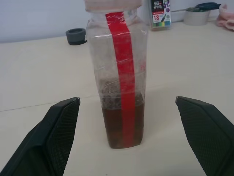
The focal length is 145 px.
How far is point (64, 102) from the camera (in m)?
0.09
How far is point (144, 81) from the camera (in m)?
0.13
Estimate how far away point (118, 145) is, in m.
0.16
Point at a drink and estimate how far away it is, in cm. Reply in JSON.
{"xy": [124, 126], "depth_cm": 14.6}
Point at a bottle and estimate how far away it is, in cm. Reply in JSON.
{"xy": [118, 73], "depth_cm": 11.5}
